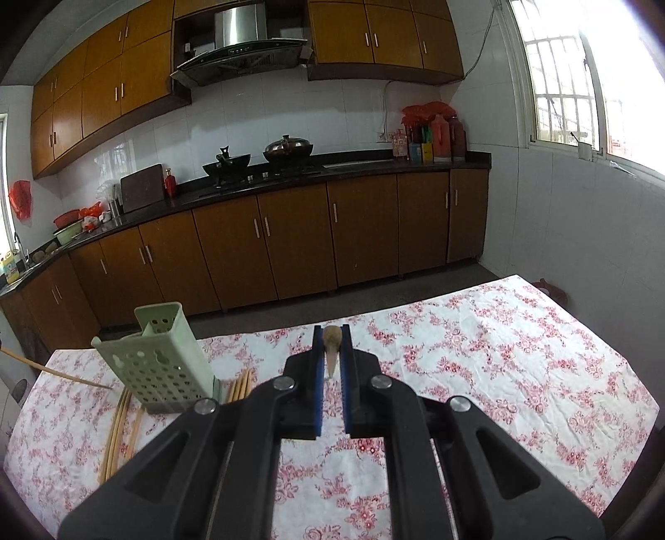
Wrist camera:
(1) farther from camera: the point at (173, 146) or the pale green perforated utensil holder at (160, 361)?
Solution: the point at (173, 146)
